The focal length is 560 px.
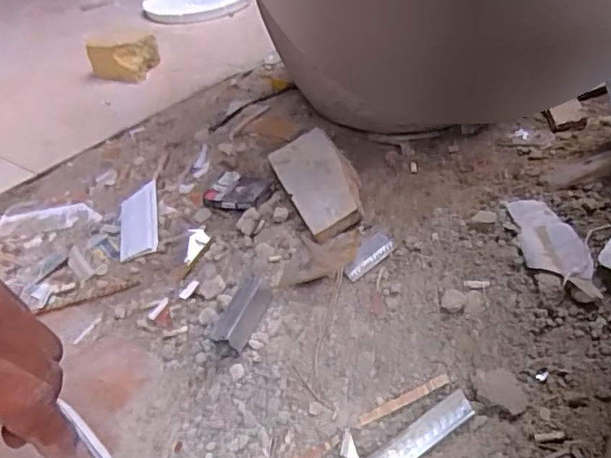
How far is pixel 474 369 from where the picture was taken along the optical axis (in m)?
0.566

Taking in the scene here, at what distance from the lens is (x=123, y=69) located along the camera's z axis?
127.8 centimetres

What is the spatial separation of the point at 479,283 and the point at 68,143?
793 mm

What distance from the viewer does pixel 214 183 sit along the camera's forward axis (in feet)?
2.949

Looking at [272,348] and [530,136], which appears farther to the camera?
[530,136]

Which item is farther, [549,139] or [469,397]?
[549,139]

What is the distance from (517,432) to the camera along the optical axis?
51.8 centimetres

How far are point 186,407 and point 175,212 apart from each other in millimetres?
349

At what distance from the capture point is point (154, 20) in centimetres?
156.4

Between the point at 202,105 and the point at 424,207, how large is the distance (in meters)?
0.570

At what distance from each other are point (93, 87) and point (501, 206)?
0.960 m

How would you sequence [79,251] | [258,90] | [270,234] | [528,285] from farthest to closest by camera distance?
[258,90]
[79,251]
[270,234]
[528,285]

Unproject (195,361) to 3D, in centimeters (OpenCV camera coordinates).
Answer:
(-12.6, 15.7, 68.3)

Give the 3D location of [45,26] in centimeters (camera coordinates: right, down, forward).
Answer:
(-71.2, -56.4, 173.0)

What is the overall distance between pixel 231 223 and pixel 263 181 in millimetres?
79

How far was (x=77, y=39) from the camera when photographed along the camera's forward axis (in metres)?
1.614

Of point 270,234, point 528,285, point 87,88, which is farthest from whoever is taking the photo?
point 87,88

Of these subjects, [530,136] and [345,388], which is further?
[530,136]

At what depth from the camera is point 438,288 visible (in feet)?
2.067

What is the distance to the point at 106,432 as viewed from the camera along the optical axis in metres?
0.645

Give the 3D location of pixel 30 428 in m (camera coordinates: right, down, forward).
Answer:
(-0.113, 0.084, 0.253)

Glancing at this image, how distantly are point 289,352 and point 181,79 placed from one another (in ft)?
2.782

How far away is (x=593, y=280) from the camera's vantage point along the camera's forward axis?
0.610 metres
